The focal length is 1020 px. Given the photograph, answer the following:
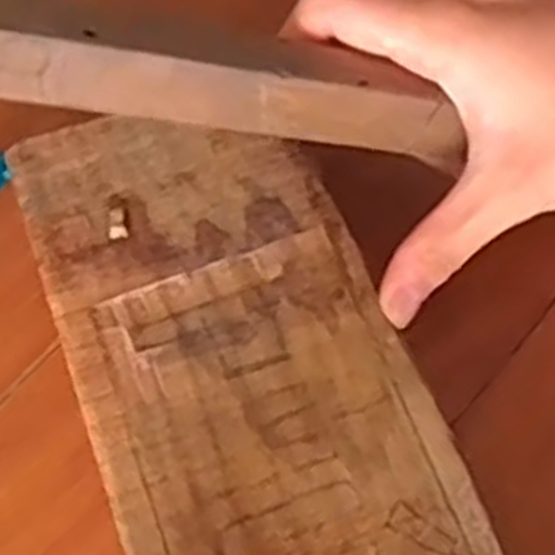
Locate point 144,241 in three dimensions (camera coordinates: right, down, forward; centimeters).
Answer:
(-4.7, -1.3, 36.2)

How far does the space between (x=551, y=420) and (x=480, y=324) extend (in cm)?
4.7

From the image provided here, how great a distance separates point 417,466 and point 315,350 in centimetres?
5.2

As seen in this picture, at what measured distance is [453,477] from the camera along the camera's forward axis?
0.33 meters

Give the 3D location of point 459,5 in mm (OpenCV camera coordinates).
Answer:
(58, -87, 333)

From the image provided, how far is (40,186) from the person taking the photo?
0.37 meters

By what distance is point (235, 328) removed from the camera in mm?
350

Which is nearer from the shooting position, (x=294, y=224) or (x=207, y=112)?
(x=207, y=112)

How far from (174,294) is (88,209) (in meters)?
0.05

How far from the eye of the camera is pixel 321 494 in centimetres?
32.8

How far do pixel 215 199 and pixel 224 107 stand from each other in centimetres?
4.6

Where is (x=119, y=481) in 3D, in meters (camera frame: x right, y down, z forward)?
(-0.052, 0.067, 0.328)

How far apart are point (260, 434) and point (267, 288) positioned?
5.3 cm

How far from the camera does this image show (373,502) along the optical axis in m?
0.33

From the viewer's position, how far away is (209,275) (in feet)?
1.18

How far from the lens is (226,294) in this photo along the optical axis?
0.35 meters

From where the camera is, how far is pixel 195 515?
0.32m

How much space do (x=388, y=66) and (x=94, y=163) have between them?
111 mm

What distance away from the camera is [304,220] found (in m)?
0.37
